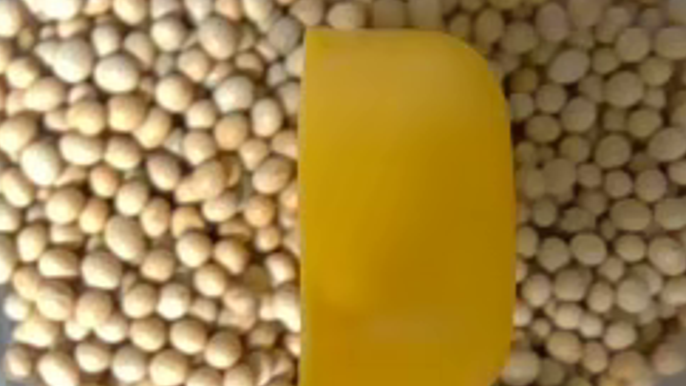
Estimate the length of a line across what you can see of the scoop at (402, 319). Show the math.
Actual size ≈ 3.1 cm
Endpoints: (301, 319), (511, 319)
Size in pixels = 511 - 301 = 210 px
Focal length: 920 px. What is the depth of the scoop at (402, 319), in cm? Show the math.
Depth = focal length * actual size / size in pixels = 920 * 3.1 / 210 = 13.6 cm
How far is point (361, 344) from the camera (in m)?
0.129
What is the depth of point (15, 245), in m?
0.163
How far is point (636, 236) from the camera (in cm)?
17.9
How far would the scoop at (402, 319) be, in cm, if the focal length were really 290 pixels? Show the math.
Depth = focal length * actual size / size in pixels = 290 * 3.1 / 210 = 4.3 cm
